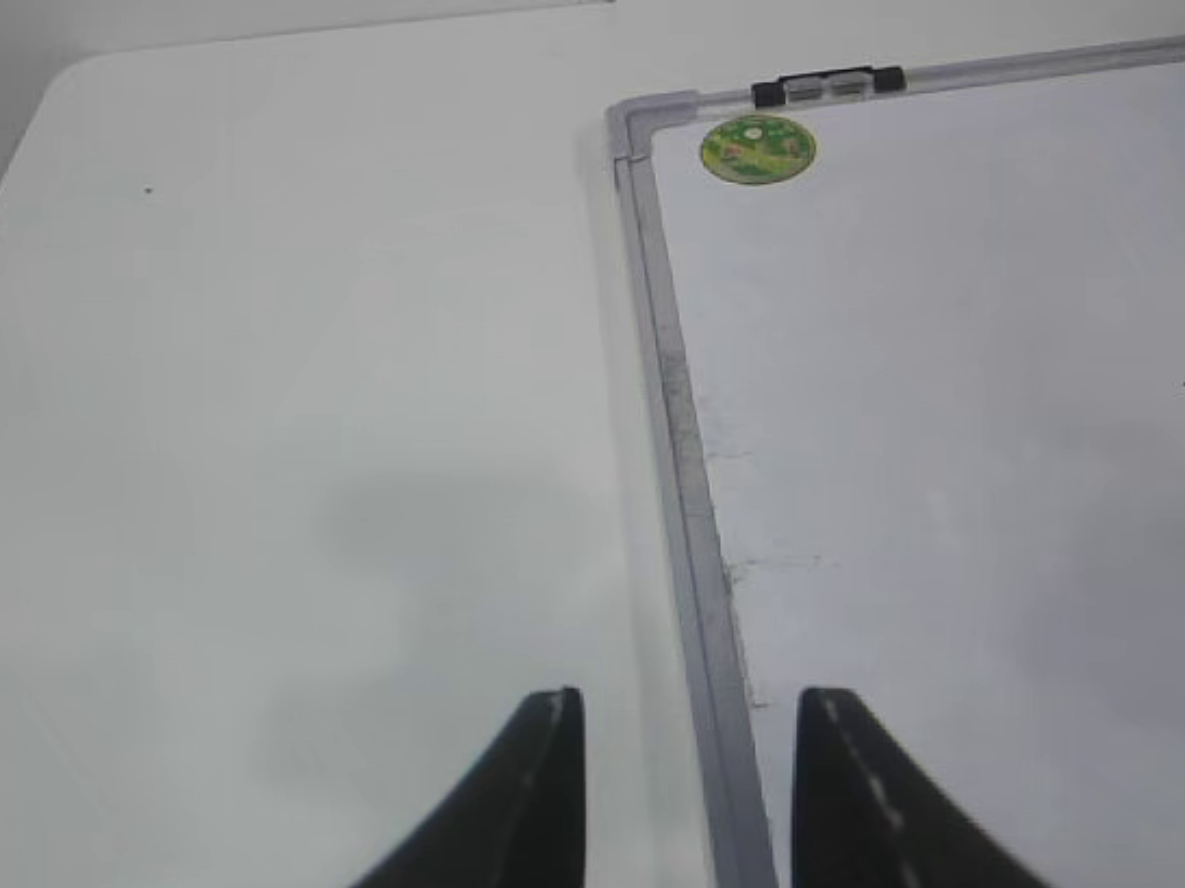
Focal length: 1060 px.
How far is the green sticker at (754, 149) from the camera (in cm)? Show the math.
Real size: about 5.4 cm
Endpoints: (702, 149), (814, 149)
Apparent size = 814 - 702 = 112 px
Distance from the camera = focal length * real size / apparent size = 1060 * 5.4 / 112 = 51.1 cm
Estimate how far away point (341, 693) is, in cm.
34.6
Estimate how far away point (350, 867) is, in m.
0.31
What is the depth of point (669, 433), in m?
0.41
